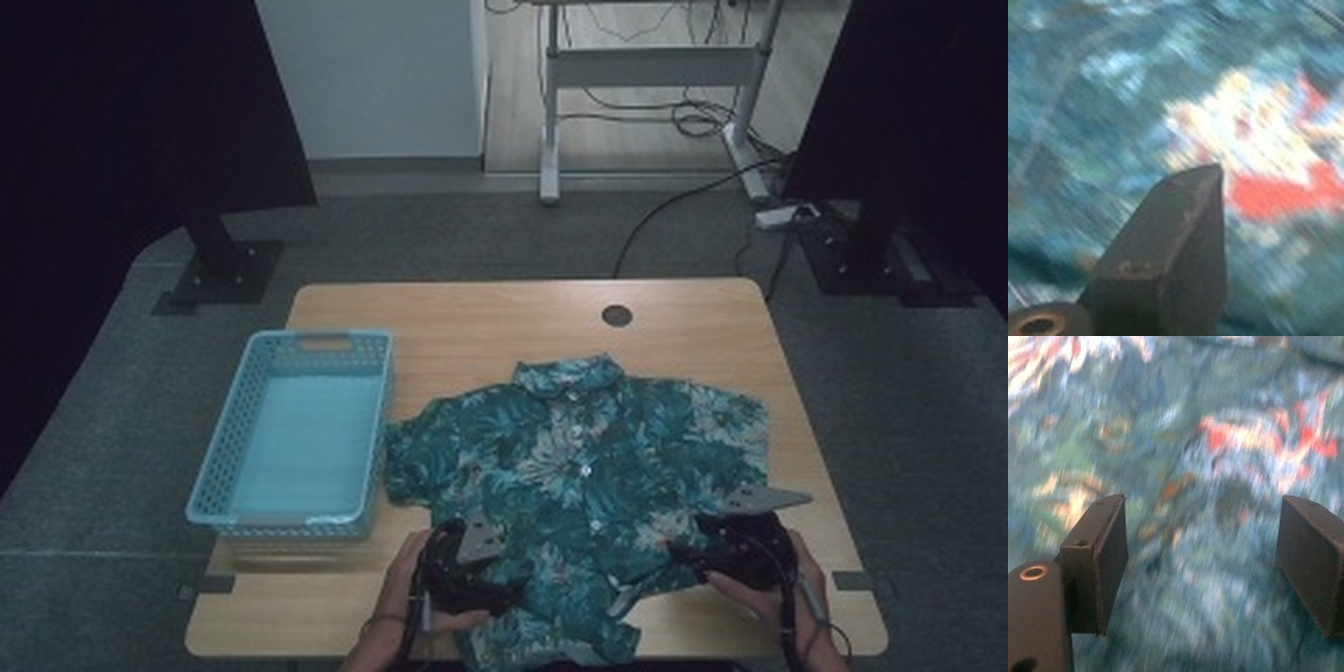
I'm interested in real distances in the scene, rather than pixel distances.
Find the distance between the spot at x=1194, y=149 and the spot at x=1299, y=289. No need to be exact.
0.05 m
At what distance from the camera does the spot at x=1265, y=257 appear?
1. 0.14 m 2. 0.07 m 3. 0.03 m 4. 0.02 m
1
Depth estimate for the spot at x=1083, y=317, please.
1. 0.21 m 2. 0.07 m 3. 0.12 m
2
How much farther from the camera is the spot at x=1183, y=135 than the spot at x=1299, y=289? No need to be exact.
0.03 m
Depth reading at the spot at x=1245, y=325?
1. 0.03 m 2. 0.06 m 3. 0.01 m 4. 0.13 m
4
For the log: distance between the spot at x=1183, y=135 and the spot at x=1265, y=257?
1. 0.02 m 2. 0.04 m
2
